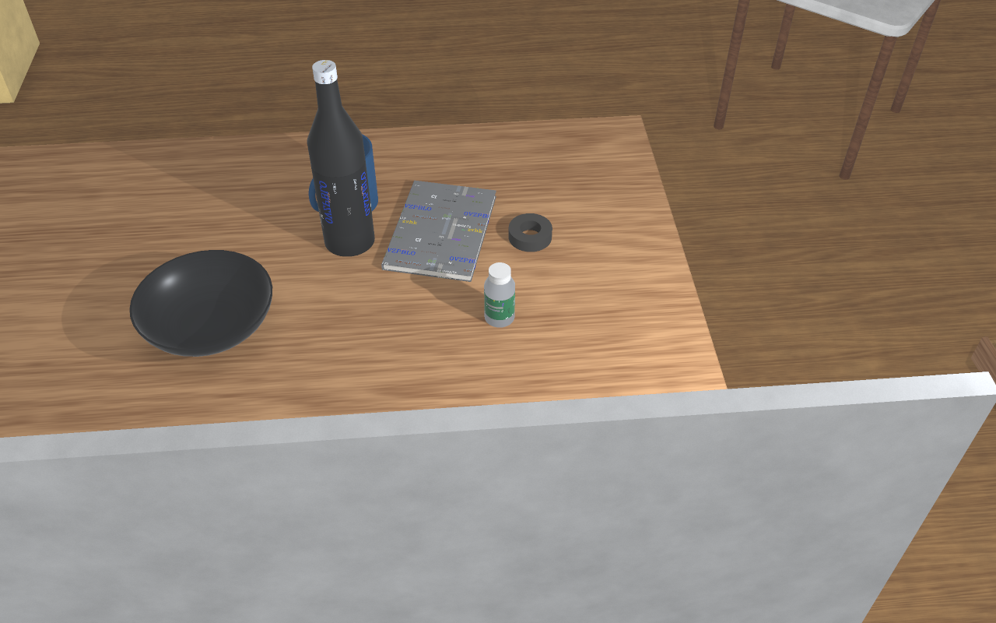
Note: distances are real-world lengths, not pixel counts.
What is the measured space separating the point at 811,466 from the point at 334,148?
0.81 m

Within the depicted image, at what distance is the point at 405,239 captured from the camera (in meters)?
1.45

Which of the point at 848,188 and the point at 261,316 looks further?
the point at 848,188

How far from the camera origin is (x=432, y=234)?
4.777 feet

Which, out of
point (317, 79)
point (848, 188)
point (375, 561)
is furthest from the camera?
point (848, 188)

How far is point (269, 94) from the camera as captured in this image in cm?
289.0

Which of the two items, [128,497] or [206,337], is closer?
[128,497]

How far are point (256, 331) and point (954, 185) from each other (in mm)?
2041

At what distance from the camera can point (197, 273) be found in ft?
4.53

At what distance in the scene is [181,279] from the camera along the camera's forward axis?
137.2 cm

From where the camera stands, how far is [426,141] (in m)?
1.63

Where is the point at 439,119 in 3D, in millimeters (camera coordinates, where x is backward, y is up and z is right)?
(-2806, 555, -170)

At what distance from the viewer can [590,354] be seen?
4.301ft

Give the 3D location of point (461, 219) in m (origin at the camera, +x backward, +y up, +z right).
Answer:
(-1.480, 0.141, -0.055)

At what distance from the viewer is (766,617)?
892 mm

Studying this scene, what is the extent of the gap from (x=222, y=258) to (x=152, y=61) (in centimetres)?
190.5

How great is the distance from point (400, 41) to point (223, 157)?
63.51 inches
